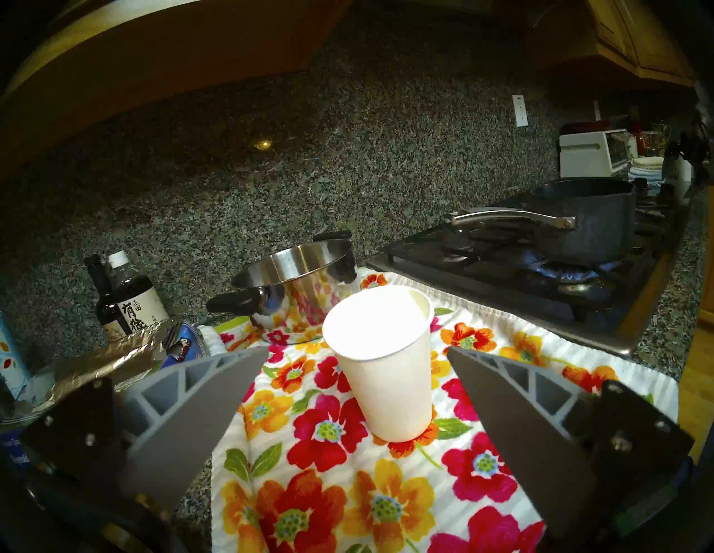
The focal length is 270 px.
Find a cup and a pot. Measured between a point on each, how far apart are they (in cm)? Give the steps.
Cup: at (375, 331), depth ≈ 22.8 cm
Pot: at (288, 292), depth ≈ 33.6 cm
Offset in the image plane ≈ 10.4 cm
Depth offset = 33.6 - 22.8 = 10.8 cm
Total distance = √(offset in the image plane² + depth offset²) = √(10.4² + 10.8²) = 15.0 cm
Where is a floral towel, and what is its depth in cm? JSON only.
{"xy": [303, 480], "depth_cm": 19.5}
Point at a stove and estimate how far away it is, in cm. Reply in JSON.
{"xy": [487, 262], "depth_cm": 44.3}
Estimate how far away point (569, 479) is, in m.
0.050
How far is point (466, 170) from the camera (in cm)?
79.9
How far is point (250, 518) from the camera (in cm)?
16.0
